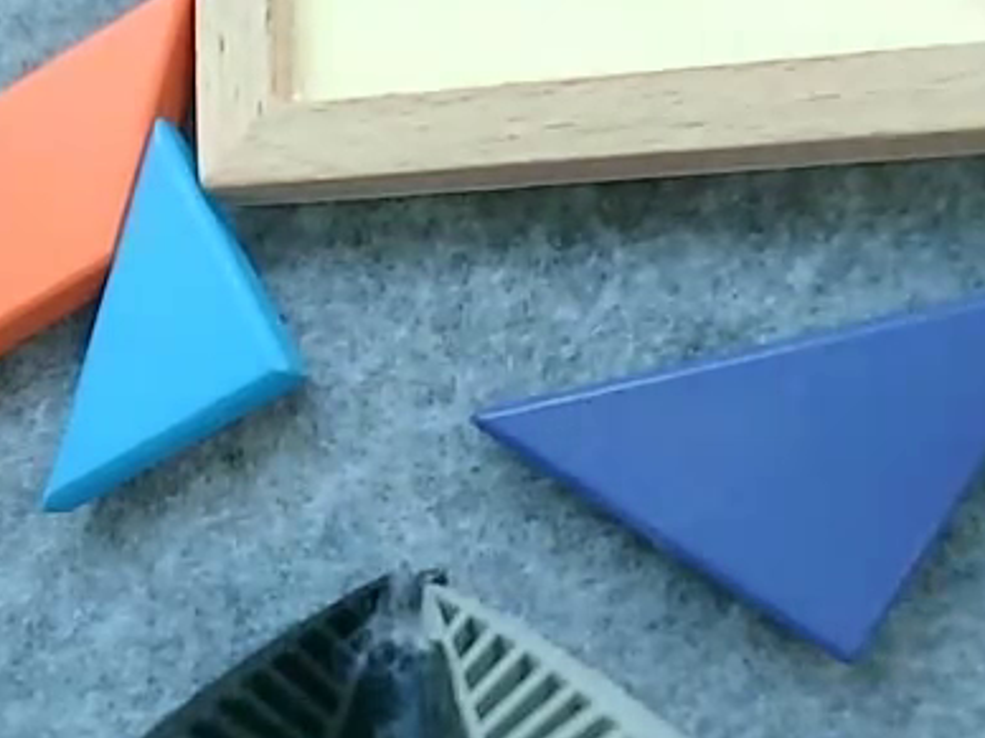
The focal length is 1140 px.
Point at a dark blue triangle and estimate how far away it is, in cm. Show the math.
Position in the image: (800, 467)
Edge pixels: (782, 344), (855, 658)
Size in pixels = √((855 − 782)² + (658 − 344)²) = 322 px
True size ≈ 3.3 cm
Distance from the camera = focal length × true size ÷ size in pixels = 1140 × 3.3 ÷ 322 = 11.7 cm
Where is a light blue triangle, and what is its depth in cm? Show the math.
Position in the image: (191, 348)
Edge pixels: (97, 313), (304, 374)
Size in pixels = √((304 − 97)² + (374 − 313)²) = 216 px
True size ≈ 2.6 cm
Distance from the camera = focal length × true size ÷ size in pixels = 1140 × 2.6 ÷ 216 = 13.7 cm
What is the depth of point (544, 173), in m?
0.128
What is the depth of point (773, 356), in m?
0.120
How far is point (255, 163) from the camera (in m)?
0.130
